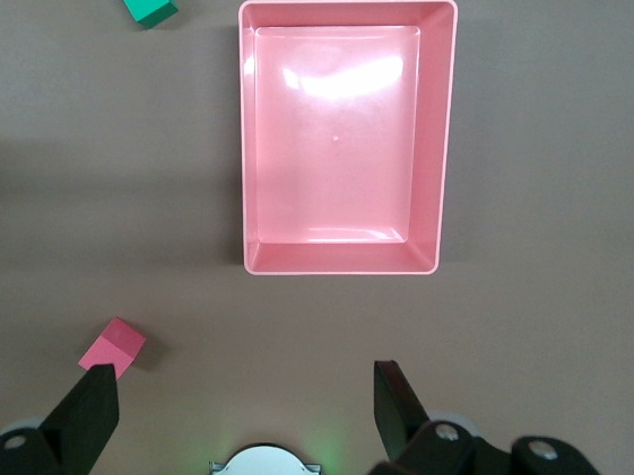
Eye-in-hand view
tool-frame move to the pink bin at (245, 139) = Left 21mm / up 101mm / forward 383mm
